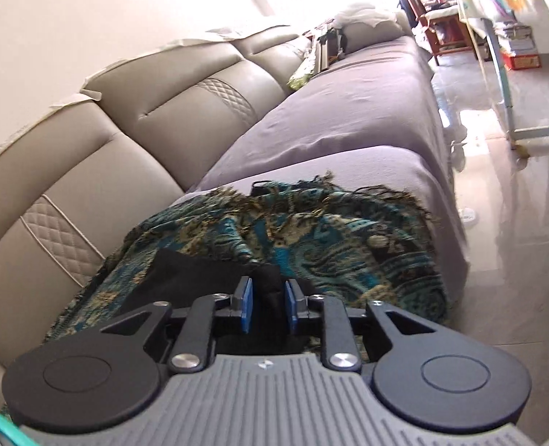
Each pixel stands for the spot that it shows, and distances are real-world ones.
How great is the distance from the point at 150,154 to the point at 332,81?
0.541 meters

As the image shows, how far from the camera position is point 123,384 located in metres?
0.044

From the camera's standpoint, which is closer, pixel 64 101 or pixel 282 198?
pixel 282 198

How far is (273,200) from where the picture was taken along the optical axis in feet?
0.878

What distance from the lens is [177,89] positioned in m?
0.723

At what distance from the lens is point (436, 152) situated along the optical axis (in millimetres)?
373

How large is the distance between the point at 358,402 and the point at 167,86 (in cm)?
85.9

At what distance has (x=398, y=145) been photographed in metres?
0.356

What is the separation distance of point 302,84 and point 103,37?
2.674 feet

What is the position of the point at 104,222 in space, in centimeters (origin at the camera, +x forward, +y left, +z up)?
(47.8, 34.6, 0.0)

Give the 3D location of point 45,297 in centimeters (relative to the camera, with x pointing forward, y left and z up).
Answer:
(36.4, 43.4, -14.4)

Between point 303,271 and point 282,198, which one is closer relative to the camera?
point 303,271

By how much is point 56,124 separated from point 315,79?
2.778ft

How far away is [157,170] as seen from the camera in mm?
596

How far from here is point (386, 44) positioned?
94.6cm

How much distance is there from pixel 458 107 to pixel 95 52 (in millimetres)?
1919

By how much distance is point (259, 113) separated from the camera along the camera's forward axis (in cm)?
85.5

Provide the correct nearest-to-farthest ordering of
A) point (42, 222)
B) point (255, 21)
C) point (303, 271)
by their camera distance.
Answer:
point (303, 271) → point (42, 222) → point (255, 21)

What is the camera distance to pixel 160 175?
0.597 m

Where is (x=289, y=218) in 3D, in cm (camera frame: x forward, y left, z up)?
(23.8, -1.3, 0.4)

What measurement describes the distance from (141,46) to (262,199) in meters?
0.855

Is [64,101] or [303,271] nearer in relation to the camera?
[303,271]

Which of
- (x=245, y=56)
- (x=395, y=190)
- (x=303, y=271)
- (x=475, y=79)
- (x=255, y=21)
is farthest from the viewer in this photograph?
(x=475, y=79)
